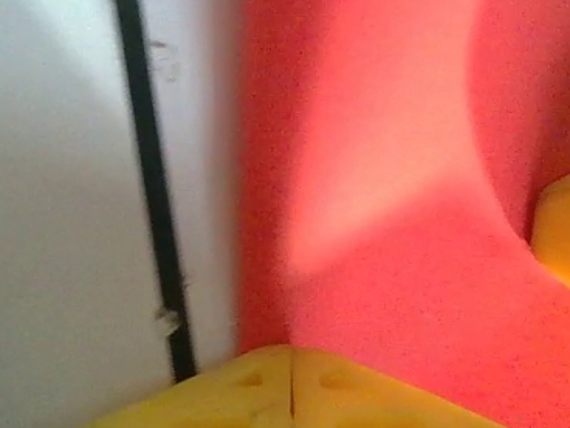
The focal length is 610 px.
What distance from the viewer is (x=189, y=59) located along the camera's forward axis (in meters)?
0.083

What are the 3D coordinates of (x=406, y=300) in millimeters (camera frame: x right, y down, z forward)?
(22, 15, 112)

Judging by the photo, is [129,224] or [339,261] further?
[339,261]

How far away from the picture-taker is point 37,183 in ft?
0.240

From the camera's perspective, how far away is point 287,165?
3.67 inches

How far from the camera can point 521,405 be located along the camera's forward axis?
5.35 inches

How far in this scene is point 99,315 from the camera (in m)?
0.080

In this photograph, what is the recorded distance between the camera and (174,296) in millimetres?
86

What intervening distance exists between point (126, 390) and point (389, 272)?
0.161ft

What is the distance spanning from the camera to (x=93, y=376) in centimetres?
8.0

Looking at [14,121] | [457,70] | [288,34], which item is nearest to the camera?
[14,121]

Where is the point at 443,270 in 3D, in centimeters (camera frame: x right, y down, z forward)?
(3.0, 1.1, 11.8)

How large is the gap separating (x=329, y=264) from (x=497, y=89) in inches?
2.15

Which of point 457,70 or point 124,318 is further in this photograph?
point 457,70

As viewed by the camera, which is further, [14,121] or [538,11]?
[538,11]

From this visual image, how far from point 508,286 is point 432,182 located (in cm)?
3.4

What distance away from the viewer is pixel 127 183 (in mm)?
80

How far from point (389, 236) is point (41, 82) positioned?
0.063 meters

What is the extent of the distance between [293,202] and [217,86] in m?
0.021

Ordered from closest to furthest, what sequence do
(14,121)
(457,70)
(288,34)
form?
(14,121)
(288,34)
(457,70)

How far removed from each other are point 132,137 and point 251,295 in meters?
0.030

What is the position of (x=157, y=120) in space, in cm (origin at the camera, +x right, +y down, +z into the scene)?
(-1.7, -1.3, 8.1)

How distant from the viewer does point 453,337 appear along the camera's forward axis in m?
0.121
